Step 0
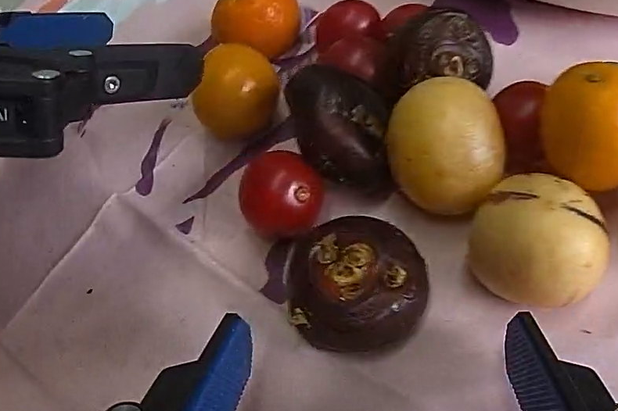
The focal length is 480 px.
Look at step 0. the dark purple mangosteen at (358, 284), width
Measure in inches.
1.6 inches

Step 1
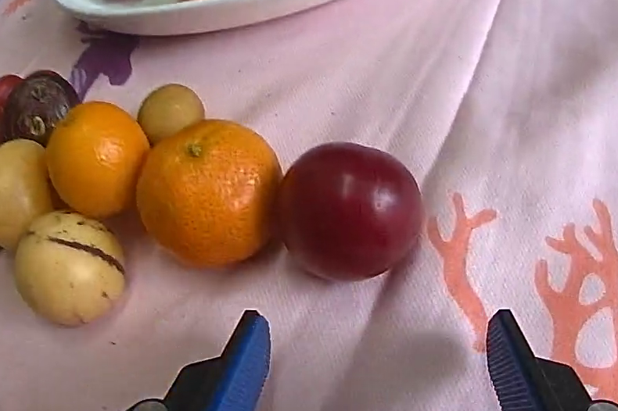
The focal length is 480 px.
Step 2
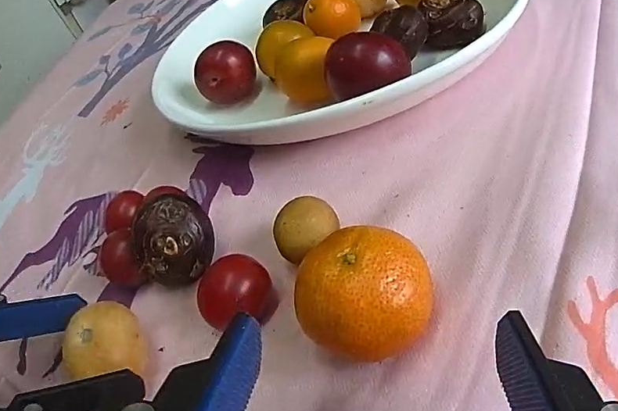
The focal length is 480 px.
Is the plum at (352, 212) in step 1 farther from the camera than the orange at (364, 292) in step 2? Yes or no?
no

